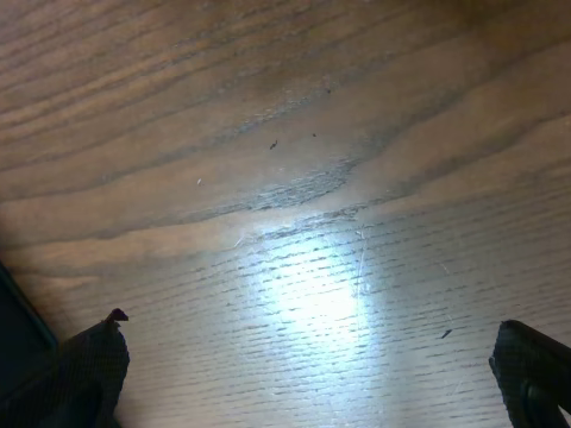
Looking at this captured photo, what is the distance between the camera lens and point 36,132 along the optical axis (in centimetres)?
17.9

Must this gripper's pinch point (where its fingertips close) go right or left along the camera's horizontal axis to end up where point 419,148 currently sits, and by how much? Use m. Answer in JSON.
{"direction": "right", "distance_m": 0.048}

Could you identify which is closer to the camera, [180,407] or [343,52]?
[343,52]

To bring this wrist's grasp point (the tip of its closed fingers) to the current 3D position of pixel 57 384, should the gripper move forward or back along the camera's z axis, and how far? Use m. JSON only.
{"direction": "back", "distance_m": 0.021}

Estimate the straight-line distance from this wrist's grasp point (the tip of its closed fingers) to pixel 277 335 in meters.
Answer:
0.107

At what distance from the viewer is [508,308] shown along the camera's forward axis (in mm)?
168

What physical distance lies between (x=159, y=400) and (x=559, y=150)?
24.2 centimetres

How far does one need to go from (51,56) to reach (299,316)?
158 mm

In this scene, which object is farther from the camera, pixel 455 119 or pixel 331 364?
pixel 331 364

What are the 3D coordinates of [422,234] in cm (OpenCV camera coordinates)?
(5.9, 0.9, 16.3)

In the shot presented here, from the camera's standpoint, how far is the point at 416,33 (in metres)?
0.135

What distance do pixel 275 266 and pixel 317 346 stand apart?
0.049 metres

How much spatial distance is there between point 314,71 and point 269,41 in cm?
2.0

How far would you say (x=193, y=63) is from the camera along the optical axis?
0.154 m

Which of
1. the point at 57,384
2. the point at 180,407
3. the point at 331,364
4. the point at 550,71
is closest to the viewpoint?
the point at 57,384

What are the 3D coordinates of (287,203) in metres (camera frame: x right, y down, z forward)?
(0.001, -0.004, 0.170)

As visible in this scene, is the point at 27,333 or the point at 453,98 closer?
the point at 453,98

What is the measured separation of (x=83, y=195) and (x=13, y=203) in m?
0.040

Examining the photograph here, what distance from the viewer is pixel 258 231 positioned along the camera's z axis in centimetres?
17.7

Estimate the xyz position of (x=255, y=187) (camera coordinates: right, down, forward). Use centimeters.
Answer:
(-1.3, -1.2, 16.9)

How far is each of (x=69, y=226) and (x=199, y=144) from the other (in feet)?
0.275

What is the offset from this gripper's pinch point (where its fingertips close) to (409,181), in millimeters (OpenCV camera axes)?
(46, -48, 61)

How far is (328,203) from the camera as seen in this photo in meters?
0.166

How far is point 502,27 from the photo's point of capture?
0.423 ft

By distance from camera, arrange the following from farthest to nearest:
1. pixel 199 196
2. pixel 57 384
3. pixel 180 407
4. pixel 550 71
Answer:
pixel 180 407, pixel 199 196, pixel 550 71, pixel 57 384

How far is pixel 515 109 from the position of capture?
0.138 metres

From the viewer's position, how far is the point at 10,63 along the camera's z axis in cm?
16.9
